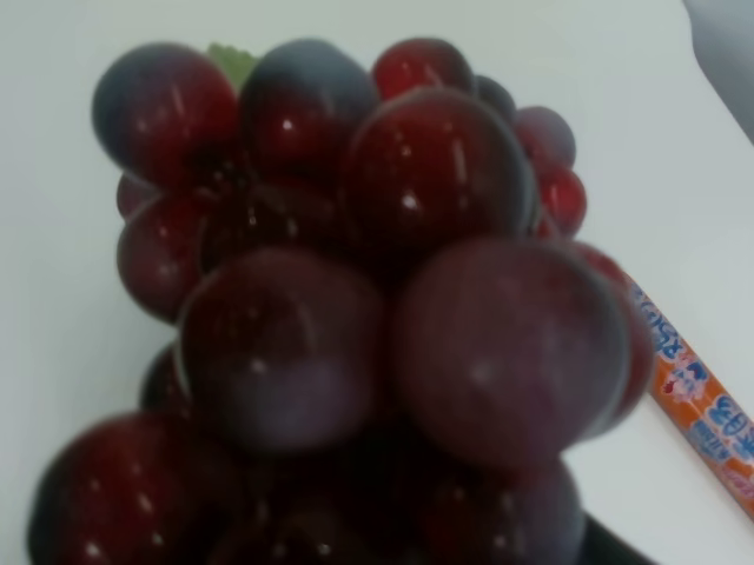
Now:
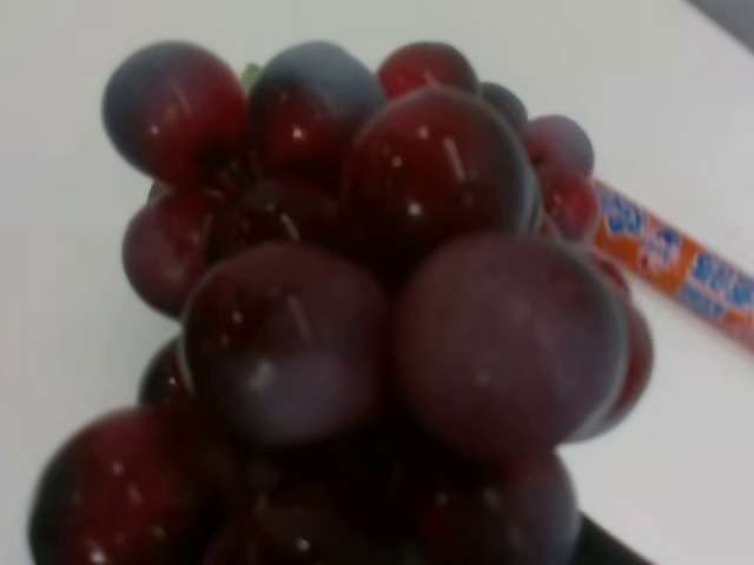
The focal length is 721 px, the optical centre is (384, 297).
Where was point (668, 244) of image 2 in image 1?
[695, 379]
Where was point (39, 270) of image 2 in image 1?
[93, 215]
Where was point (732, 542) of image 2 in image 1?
out of view
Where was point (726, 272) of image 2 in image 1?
[740, 421]
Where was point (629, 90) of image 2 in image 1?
[686, 225]
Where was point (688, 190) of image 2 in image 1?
[716, 333]
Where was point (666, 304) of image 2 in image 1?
[673, 433]
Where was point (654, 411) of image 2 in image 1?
[640, 531]
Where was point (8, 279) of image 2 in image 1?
[60, 214]
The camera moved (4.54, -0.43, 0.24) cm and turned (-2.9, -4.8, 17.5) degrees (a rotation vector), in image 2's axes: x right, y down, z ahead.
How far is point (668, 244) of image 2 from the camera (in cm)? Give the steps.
In image 1: (695, 379)
Lens distortion: small
With the camera's turn undone = (695, 379) rotated by (2.9, 4.8, -17.5) degrees = (774, 235)
Shift in x = 774 − 668 = 106 px
Pixels from centre = 774 − 384 = 390 px
Depth = (focal length × move right − pixels from centre × move ahead) / shift = (721 × 4.54 − 390 × 0.24) / 106 = (3273.34 − 93.6) / 106 = 3179.74 / 106 = 30.0 cm
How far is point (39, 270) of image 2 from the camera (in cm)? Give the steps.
In image 1: (93, 215)
Lens distortion: small
With the camera's turn undone = (93, 215) rotated by (2.9, 4.8, -17.5) degrees = (143, 262)
Shift in x = 143 − 39 = 104 px
Pixels from centre = 143 − 384 = -241 px
Depth = (focal length × move right − pixels from centre × move ahead) / shift = (721 × 4.54 − (-241) × 0.24) / 104 = (3273.34 − (-57.84)) / 104 = 3331.18 / 104 = 32.0 cm
